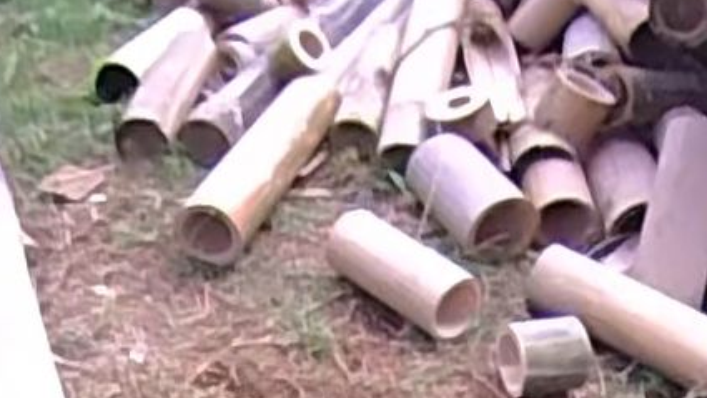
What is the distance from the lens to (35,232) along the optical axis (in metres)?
1.118

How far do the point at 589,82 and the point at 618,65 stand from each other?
0.112 feet

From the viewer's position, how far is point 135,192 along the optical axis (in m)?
1.191

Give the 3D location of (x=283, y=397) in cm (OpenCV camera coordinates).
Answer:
(-5.5, 15.5, 90.5)

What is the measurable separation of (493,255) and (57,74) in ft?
2.118

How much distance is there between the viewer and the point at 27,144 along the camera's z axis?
1.254m

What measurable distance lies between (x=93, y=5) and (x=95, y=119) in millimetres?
376

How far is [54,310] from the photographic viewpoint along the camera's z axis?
100.6cm

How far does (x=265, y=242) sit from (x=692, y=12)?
45.9 centimetres

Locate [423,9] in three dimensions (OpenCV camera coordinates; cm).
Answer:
(8.3, -22.6, 138.9)

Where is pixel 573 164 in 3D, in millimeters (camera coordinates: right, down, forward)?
(225, -36, 1189)

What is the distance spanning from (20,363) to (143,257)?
0.327m

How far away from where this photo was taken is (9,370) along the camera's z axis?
2.444 feet

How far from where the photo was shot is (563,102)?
3.993ft

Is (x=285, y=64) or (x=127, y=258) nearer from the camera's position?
(x=127, y=258)

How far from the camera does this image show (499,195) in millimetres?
1110

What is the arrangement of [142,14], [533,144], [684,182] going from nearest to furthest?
[684,182] < [533,144] < [142,14]

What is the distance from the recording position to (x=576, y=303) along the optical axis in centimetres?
99.2

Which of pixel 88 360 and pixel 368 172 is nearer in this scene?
pixel 88 360

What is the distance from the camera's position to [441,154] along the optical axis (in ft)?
3.835

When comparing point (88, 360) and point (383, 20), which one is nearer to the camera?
point (88, 360)

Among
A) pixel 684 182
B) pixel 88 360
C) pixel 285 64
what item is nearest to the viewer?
pixel 88 360

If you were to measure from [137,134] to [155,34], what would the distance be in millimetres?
223
